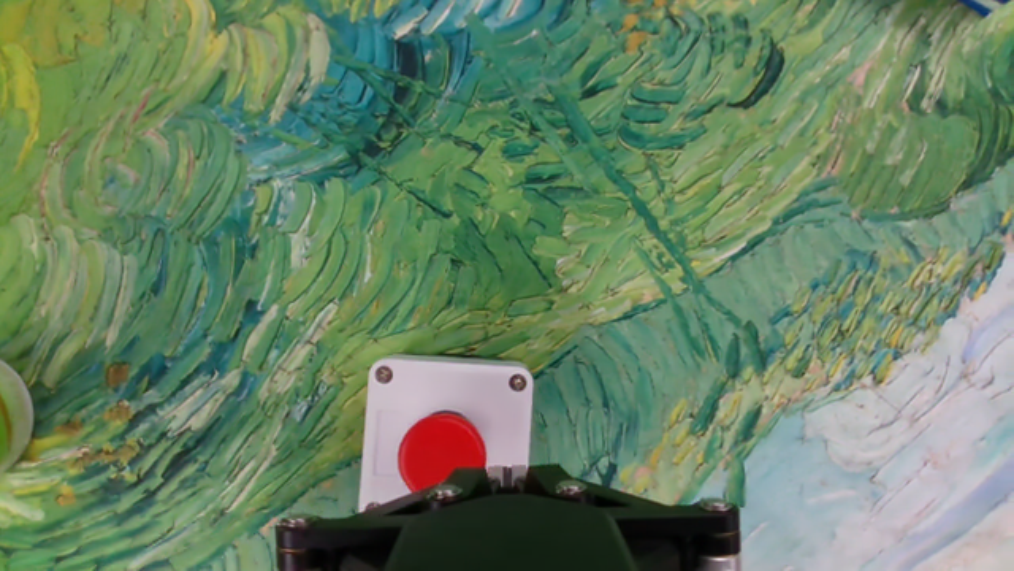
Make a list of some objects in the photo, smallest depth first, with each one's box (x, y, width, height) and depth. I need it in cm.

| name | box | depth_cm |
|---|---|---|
| white box with red button | [358, 355, 176, 156] | 30.9 |
| green bowl | [0, 362, 33, 111] | 35.2 |

